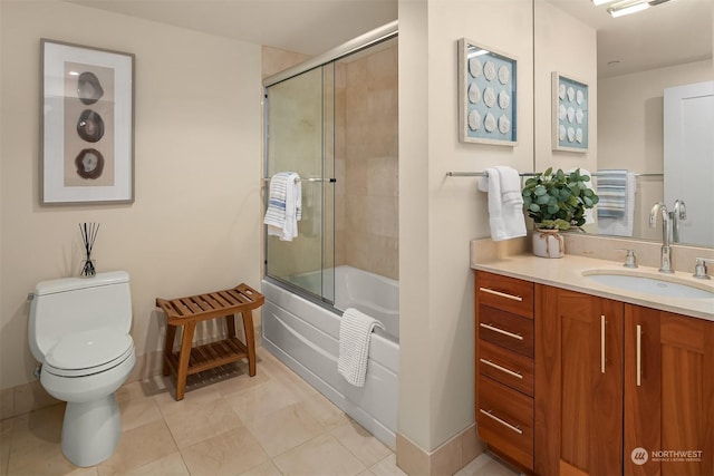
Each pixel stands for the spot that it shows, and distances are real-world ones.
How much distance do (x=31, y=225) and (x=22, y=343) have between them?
2.23ft

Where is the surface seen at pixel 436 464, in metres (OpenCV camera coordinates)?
(0.35, 1.00, 1.78)

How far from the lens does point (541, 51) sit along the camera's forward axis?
2.13 m

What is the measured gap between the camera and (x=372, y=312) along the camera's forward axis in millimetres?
2854

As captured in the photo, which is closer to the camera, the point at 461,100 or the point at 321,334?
the point at 461,100

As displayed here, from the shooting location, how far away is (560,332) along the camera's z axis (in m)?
1.57

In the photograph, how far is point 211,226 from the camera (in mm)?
2932

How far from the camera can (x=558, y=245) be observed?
2.02 m

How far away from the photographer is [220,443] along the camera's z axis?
205 centimetres

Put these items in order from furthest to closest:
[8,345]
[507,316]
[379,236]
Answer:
[379,236] > [8,345] > [507,316]

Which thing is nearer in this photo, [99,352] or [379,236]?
[99,352]

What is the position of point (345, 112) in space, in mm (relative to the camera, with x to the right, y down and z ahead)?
(-96, -1033, 3293)

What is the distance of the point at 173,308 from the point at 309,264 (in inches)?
36.7

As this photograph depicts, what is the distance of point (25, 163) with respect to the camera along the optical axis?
2238 millimetres

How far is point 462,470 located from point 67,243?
2.51 m

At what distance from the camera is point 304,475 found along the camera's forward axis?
183 cm

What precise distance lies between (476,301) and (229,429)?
148 centimetres

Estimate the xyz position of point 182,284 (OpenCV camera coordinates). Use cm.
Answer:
(-123, 33, 284)

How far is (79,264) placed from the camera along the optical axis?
8.01ft

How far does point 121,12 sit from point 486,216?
2.49 m

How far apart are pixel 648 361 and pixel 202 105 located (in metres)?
2.86

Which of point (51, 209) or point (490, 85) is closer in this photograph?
point (490, 85)

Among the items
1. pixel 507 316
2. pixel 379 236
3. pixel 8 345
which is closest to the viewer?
pixel 507 316
